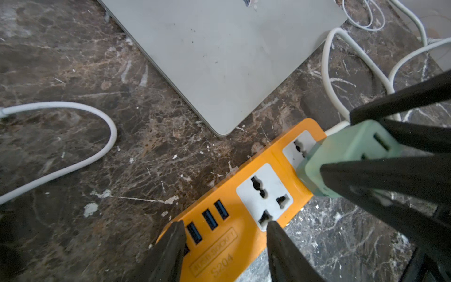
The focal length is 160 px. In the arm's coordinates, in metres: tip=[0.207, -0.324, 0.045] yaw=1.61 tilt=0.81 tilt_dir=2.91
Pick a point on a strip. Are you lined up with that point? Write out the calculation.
Strip: at (219, 246)
Going straight down, the gripper lands at: (220, 227)
Gap right in the picture ≈ 0.000 m
Gap up in the picture ≈ -0.010 m
Picture right, in the arm's axes = (cos(yaw), sin(yaw)) = (cos(1.61), sin(1.61)) = (-0.039, 0.999)
Picture up, in the arm's axes = (-sin(yaw), cos(yaw)) = (-0.999, -0.039)
Move = gap right * picture right + gap up * picture up = 0.000 * (-0.039, 0.999) + (-0.010) * (-0.999, -0.039) = (0.010, 0.000) m
Target = tip + move = (0.207, -0.324) + (0.010, 0.000) = (0.217, -0.324) m
Length of the move = sqrt(0.010^2 + 0.000^2) = 0.010 m
Lined up (within 0.02 m)? 0.010 < 0.02, so yes
